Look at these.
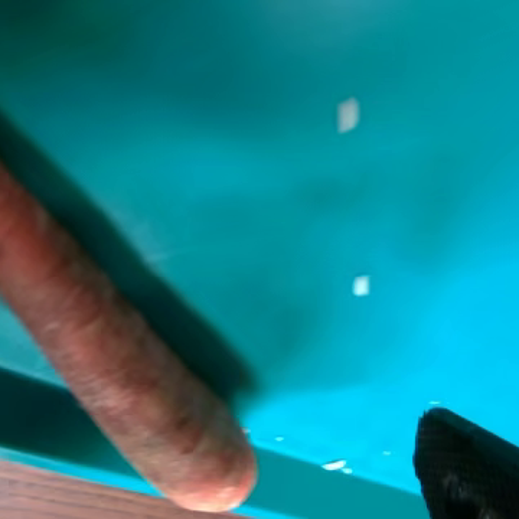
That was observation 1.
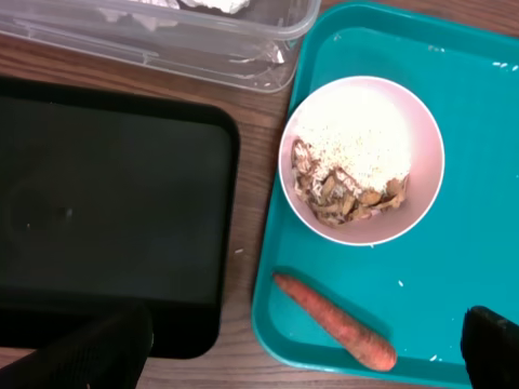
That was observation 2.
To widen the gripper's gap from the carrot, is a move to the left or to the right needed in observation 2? Left
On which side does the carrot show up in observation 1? Left
